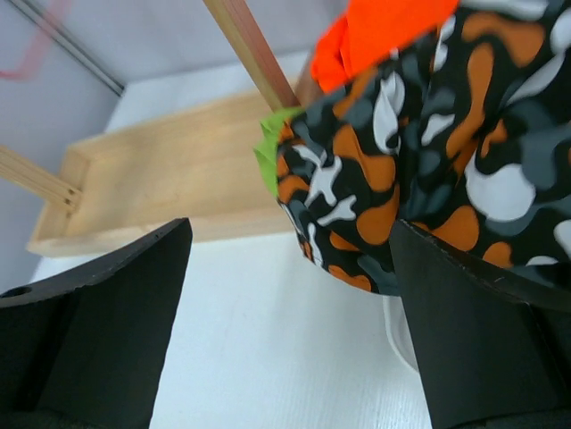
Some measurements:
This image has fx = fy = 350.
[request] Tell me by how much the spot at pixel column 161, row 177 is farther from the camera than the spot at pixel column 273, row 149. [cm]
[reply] 23.6
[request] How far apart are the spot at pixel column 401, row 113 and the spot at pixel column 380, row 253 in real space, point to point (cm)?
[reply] 9.7
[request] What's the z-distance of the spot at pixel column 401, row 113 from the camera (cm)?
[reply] 22.8
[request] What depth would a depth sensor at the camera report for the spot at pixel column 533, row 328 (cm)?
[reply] 6.0
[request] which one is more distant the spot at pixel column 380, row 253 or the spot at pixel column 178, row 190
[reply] spot at pixel column 178, row 190
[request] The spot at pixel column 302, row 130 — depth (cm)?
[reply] 31.7
